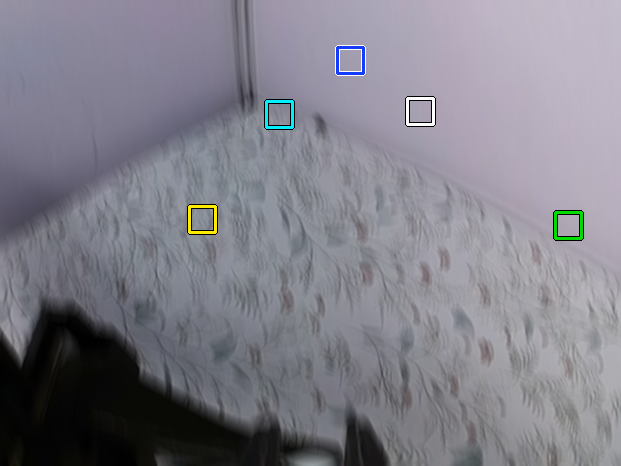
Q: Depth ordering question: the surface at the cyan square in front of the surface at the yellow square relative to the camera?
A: No.
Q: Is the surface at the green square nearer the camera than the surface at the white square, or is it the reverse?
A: surface at the green square
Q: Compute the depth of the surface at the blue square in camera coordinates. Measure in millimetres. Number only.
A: 648
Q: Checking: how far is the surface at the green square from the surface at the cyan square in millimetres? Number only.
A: 563
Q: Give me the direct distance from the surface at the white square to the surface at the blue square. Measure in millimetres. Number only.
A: 148
